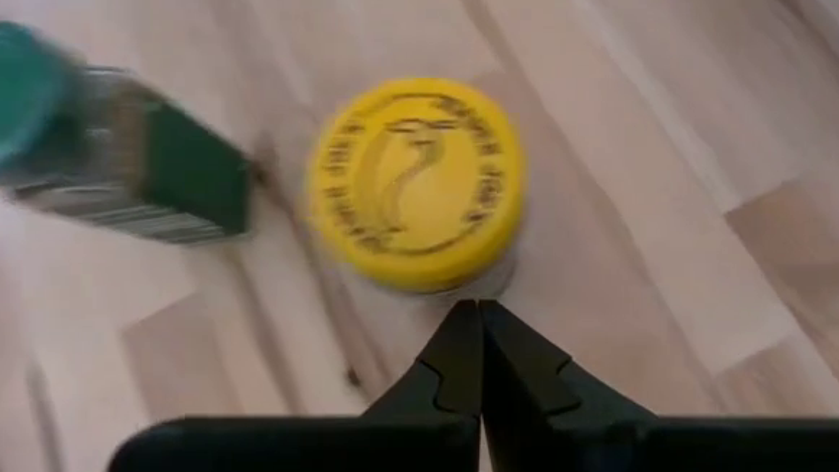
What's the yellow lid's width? Just about 48 millimetres.
